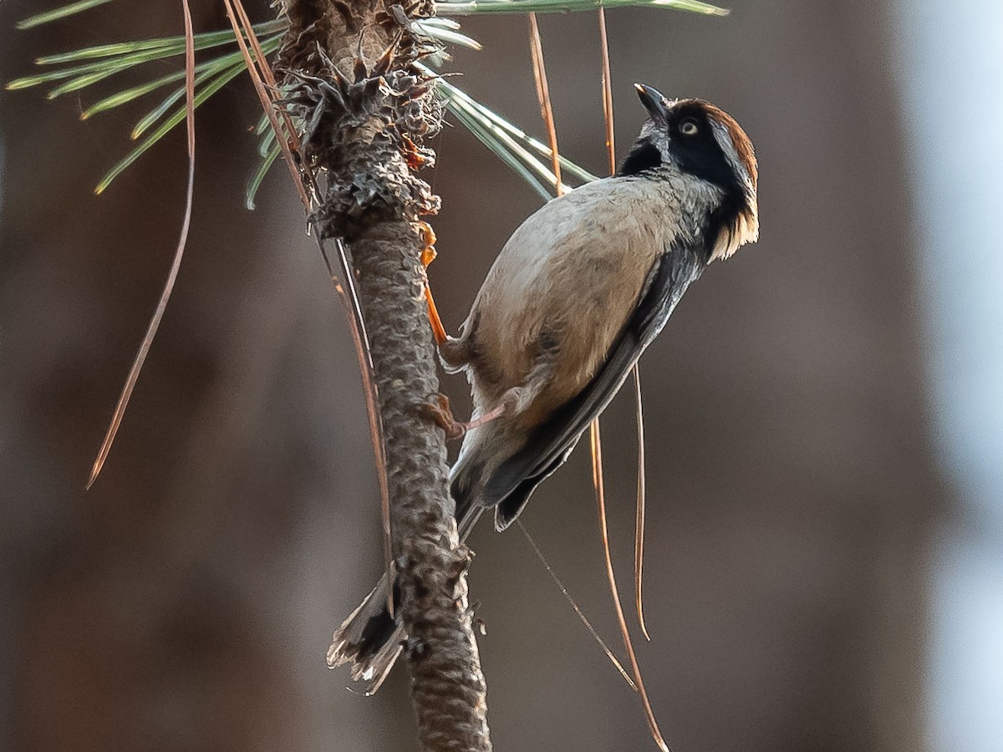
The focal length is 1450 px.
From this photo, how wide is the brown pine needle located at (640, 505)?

0.1 centimeters

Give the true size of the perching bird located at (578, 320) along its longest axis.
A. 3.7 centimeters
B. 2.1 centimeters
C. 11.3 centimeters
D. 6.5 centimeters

C

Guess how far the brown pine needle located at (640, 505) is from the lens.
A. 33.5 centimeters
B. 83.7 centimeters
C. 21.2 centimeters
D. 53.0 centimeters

C

